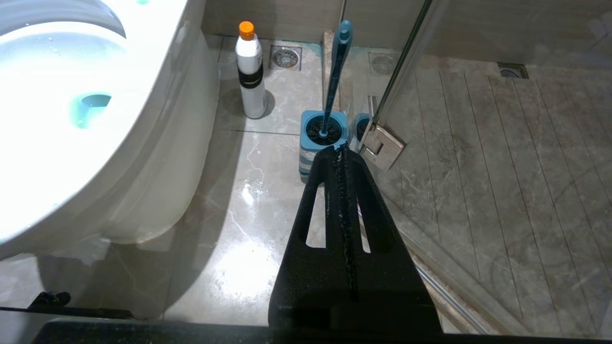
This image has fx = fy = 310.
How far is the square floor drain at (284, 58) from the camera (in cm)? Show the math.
Real size ≈ 9.5 cm
Opposite edges: (269, 57), (300, 59)
Size in the image = √((300 - 269)² + (59 - 57)²) = 31 px
Distance from the camera = focal length · real size / size in the image = 310 · 9.5 / 31 = 95.0 cm
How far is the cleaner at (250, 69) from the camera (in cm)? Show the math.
Real size ≈ 5.6 cm
Opposite edges: (238, 71), (263, 68)
Size in the image = √((263 - 238)² + (71 - 68)²) = 25 px
Distance from the camera = focal length · real size / size in the image = 310 · 5.6 / 25 = 69.4 cm
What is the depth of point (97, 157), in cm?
33.5
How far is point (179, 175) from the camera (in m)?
0.618
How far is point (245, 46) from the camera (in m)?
0.645
